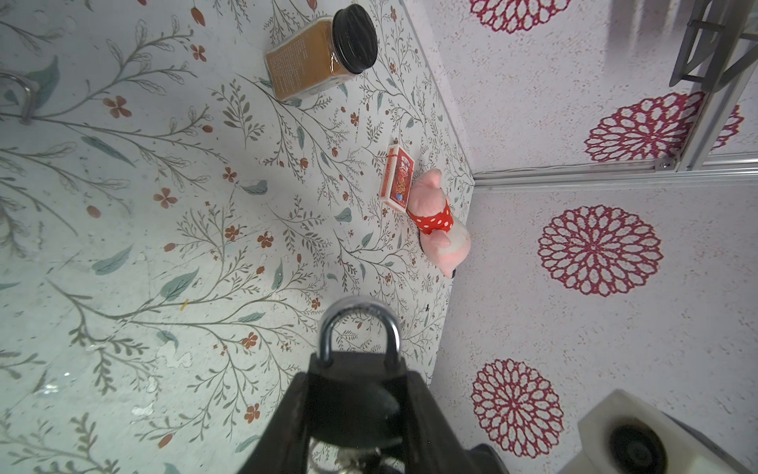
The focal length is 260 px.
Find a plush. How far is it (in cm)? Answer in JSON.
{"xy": [446, 237], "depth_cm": 45.7}
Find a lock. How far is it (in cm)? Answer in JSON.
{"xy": [356, 382], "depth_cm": 7.9}
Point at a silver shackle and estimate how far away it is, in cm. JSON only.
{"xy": [359, 303], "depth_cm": 8.0}
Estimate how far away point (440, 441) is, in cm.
6.3
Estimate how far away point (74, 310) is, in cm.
17.3
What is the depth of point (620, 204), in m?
0.601
